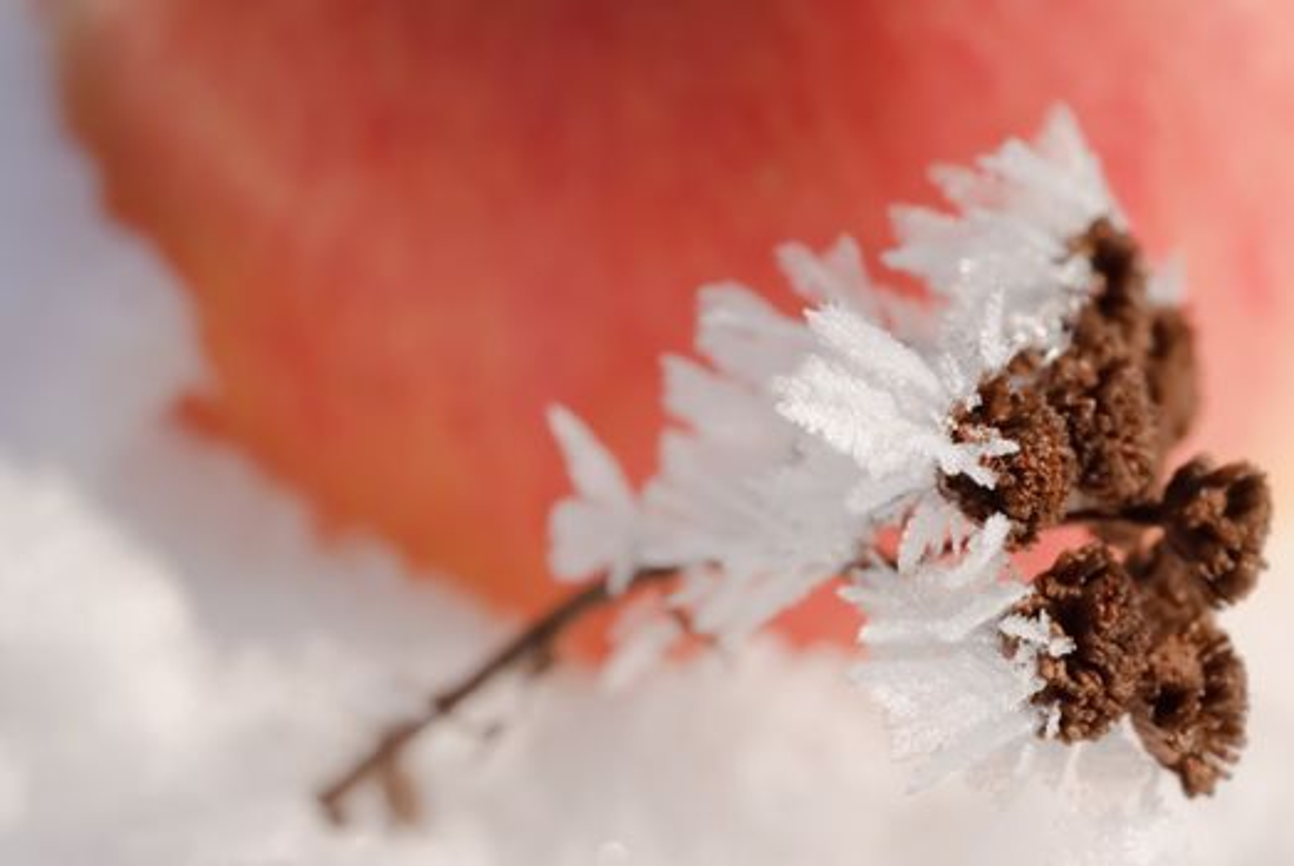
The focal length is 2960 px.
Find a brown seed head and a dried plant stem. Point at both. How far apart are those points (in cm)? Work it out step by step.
Brown seed head: at (1094, 639), depth ≈ 6.5 cm
Dried plant stem: at (535, 651), depth ≈ 7.9 cm
Offset across the image ≈ 1.3 cm
Depth offset = 7.9 − 6.5 = 1.4 cm
Straight-line distance = √(offset across the image² + depth offset²) = √(1.3² + 1.4²) = 1.9 cm
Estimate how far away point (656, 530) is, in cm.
7.4
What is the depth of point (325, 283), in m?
0.08
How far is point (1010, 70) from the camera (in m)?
0.08
